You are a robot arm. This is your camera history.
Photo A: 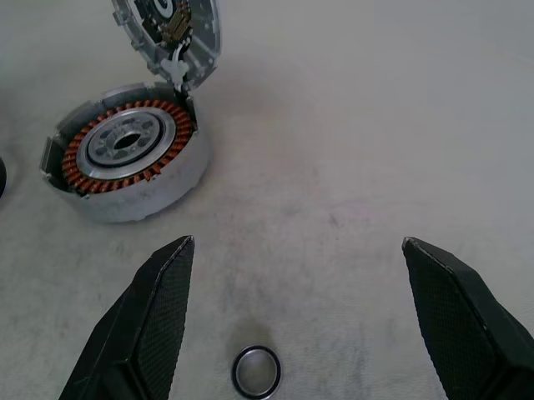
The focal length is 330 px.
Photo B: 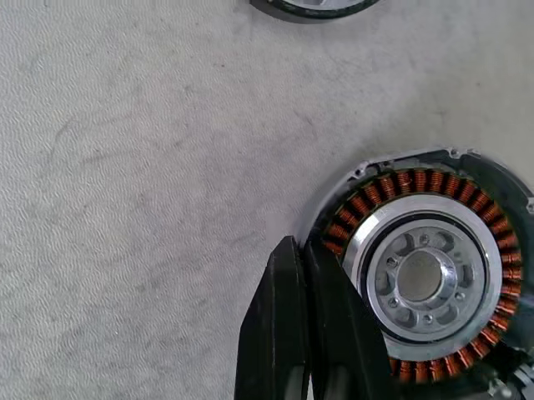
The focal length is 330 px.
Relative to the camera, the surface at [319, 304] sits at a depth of 6.9 centimeters.
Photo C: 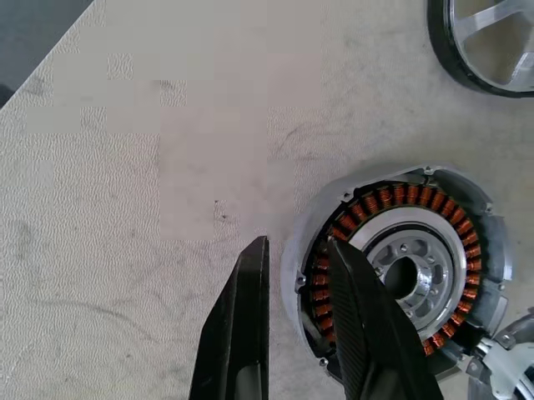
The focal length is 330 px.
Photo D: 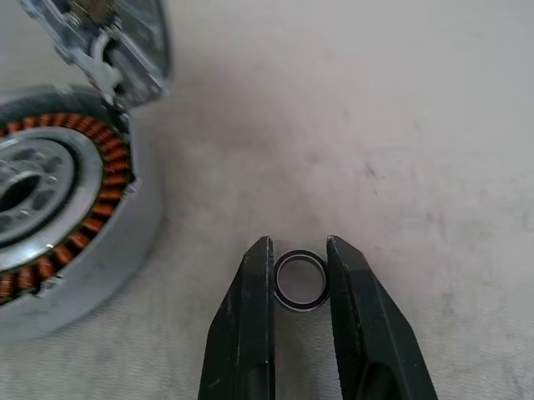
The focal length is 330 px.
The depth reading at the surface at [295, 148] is 13.7 centimeters.
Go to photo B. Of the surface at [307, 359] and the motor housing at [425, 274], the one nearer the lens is the surface at [307, 359].
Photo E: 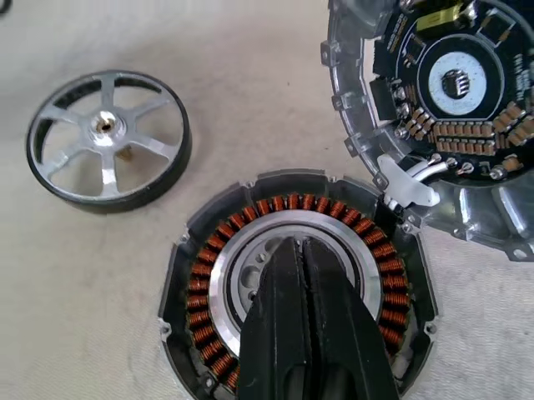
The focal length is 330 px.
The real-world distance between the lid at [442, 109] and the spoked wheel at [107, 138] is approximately 13.3 centimeters.
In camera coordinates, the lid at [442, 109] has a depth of 7.9 centimeters.
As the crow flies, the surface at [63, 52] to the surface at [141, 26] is 6.6 centimeters.
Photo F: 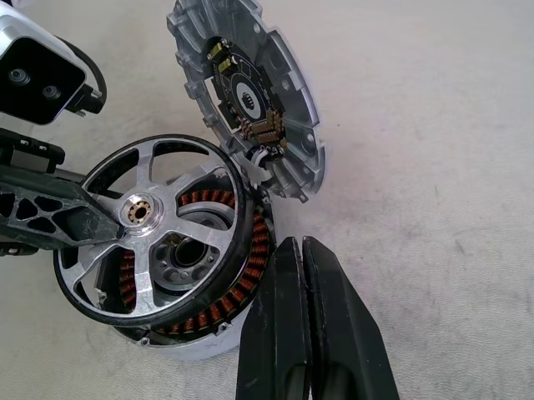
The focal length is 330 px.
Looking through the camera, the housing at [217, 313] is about 11.9 centimeters away.
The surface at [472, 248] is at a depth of 14.0 centimeters.
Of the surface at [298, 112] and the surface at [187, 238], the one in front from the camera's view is the surface at [298, 112].
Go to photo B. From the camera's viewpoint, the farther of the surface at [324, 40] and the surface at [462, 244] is the surface at [324, 40].
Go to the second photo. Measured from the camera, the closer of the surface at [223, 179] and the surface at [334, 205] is the surface at [334, 205].
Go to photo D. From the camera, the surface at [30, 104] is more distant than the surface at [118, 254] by 2.9 centimeters.
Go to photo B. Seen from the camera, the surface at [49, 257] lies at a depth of 10.3 centimeters.
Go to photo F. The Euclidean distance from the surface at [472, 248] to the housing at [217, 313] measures 11.1 centimeters.
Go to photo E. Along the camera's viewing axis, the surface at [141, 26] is 26.9 centimeters out.
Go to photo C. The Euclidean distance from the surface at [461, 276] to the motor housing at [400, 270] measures 2.3 centimeters.
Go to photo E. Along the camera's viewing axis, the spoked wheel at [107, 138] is 14.7 centimeters out.
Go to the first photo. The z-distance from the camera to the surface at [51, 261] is 18.3 centimeters.
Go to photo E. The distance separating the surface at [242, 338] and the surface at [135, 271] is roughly 8.5 centimeters.
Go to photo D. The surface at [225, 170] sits 13.1 centimeters from the camera.
